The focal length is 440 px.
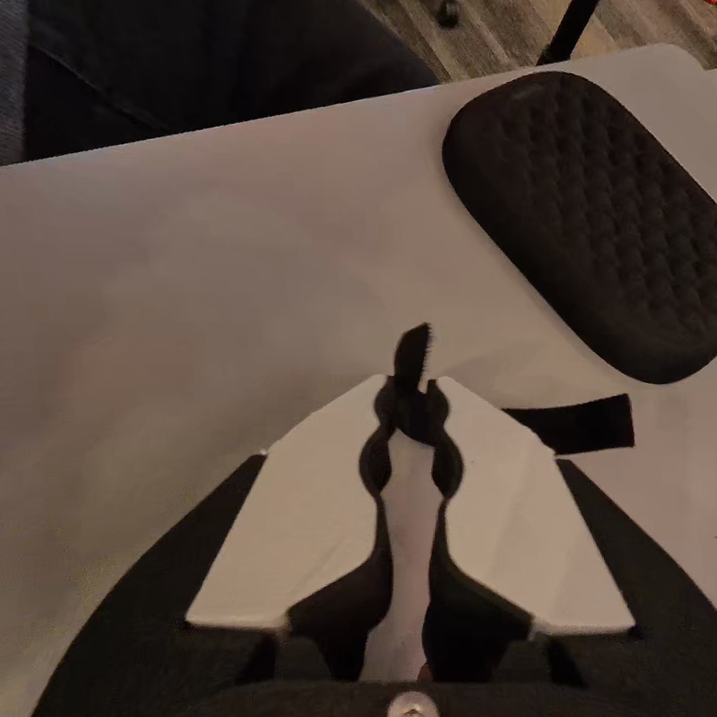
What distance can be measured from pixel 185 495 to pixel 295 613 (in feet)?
0.358

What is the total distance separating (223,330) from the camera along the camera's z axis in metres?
0.185

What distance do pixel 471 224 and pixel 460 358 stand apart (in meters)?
0.076

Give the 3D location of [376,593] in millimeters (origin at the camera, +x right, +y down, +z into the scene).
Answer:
(3, 38, 65)

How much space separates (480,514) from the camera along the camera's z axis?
0.244 ft

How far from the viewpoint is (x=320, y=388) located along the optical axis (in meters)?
0.180

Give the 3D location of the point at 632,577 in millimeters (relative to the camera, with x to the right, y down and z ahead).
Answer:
(43, 35, 60)

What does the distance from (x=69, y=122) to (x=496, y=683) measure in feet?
1.075

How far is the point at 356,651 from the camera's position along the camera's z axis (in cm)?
13.8

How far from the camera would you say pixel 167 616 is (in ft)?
0.202

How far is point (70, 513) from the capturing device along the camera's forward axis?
150 millimetres

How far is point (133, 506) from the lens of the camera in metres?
0.153

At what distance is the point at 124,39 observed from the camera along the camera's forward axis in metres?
0.297

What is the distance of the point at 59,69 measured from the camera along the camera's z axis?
0.277 metres

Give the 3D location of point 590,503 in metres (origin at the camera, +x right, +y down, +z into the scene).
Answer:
(0.044, 0.028, 0.075)

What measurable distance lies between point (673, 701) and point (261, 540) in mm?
63

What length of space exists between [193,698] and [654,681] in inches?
2.30

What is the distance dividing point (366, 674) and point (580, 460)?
0.407ft
